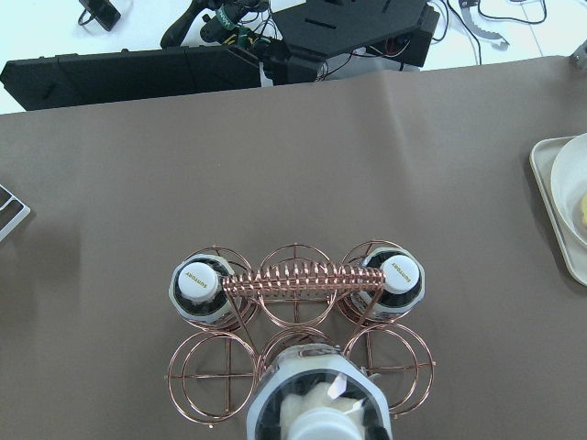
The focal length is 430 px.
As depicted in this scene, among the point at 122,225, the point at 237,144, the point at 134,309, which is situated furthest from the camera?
the point at 237,144

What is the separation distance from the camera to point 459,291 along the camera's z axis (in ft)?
1.794

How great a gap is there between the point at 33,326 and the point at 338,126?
48.2 cm

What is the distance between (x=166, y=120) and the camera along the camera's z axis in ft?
2.040

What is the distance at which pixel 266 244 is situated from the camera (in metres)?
0.563

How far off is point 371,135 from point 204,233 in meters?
0.275

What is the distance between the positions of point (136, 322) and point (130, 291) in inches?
1.54

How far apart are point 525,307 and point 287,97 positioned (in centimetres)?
43.4

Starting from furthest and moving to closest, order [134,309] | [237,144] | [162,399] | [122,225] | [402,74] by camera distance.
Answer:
[402,74]
[237,144]
[122,225]
[134,309]
[162,399]

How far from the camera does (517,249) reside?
0.567 meters

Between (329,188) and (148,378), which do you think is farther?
(329,188)

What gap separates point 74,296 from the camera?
0.536 m

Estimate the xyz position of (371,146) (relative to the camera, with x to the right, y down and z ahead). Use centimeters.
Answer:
(11.1, -11.0, 61.4)

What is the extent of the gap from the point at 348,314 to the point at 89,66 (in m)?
0.553

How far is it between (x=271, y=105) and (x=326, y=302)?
29.9 centimetres

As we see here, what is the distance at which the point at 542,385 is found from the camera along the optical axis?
1.678 feet

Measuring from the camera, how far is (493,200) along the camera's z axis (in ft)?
1.936

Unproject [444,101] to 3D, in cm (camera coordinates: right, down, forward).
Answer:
(22.6, -18.2, 64.2)

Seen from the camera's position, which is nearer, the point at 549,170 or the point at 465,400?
the point at 465,400

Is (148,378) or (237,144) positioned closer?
(148,378)

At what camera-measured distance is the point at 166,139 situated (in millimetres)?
612

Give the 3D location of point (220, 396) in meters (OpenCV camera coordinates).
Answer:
(-0.086, 0.204, 0.501)

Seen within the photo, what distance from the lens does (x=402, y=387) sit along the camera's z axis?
0.508 m
